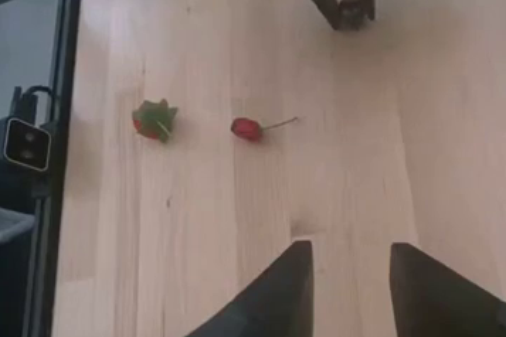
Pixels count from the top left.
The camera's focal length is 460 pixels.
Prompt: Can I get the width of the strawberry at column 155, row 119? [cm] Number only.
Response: 3.4

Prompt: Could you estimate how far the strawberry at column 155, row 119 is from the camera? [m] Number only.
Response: 0.396

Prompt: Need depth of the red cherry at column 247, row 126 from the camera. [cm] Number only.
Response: 36.9

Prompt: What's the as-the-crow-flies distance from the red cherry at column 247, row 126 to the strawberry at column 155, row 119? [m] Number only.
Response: 0.088

